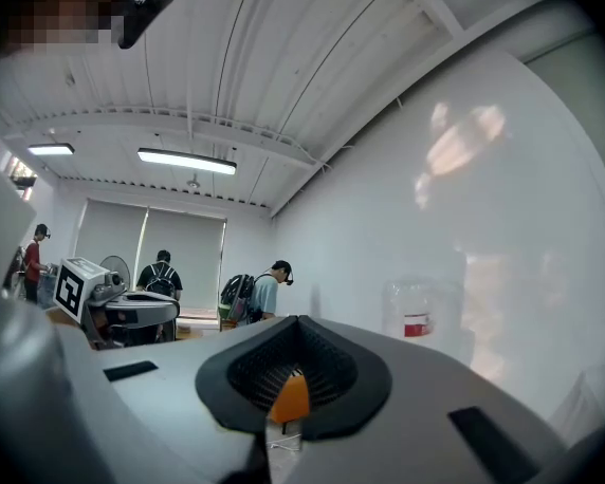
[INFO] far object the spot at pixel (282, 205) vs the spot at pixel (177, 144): The spot at pixel (282, 205).
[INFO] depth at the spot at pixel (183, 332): 1.62 meters.
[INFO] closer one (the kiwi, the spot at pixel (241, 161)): Not visible.
